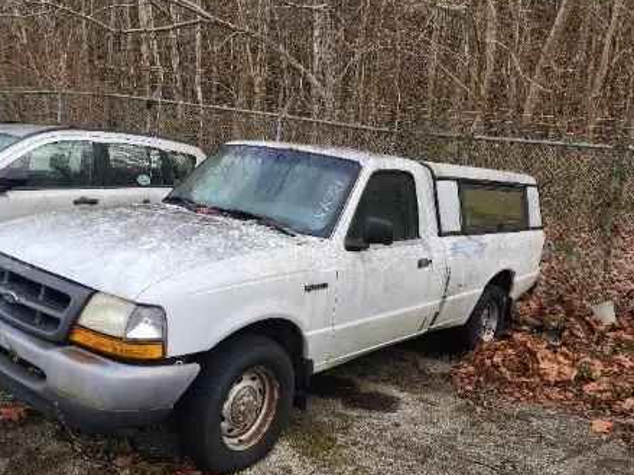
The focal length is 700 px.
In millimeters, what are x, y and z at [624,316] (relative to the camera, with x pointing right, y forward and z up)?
(3427, 7914, -890)

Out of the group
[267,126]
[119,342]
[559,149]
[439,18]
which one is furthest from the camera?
[439,18]

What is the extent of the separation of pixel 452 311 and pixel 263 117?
19.6ft

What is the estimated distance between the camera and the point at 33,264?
354cm

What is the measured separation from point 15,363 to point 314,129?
708 cm

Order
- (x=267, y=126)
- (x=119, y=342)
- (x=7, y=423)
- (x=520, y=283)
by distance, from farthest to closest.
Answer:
(x=267, y=126) > (x=520, y=283) > (x=7, y=423) > (x=119, y=342)

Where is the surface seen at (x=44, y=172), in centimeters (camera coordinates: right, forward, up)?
(-240, 606, 57)

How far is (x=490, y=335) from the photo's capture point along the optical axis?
6.62 meters

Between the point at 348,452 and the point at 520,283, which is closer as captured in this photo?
the point at 348,452

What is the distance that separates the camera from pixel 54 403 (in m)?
3.29

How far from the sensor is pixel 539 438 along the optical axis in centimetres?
483

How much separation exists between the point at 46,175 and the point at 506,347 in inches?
174

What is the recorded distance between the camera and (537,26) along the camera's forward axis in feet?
45.3

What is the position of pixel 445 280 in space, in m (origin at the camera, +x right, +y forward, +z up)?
(0.97, 5.34, -0.33)

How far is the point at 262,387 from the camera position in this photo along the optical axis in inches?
155

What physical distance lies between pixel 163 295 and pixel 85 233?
894 mm

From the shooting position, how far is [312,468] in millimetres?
3996

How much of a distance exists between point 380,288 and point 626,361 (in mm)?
3149

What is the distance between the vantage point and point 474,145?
871cm

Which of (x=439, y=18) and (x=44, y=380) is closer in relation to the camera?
(x=44, y=380)

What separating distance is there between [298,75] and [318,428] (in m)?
10.7

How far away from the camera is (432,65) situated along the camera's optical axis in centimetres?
1243
